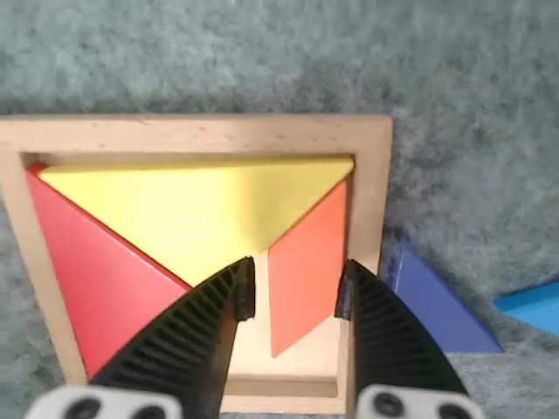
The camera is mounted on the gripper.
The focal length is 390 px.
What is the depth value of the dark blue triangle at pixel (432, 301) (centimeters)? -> Looks like 14.0 centimeters.
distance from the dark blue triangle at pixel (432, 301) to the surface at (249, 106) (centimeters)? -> Just about 9.2 centimeters.
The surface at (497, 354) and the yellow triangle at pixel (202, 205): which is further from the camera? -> It's the surface at (497, 354).
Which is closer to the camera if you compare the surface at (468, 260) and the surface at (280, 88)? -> It's the surface at (280, 88).
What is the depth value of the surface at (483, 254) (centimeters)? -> About 14.0 centimeters.
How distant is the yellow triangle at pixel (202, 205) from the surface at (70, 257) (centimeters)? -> The distance is about 5.2 centimeters.
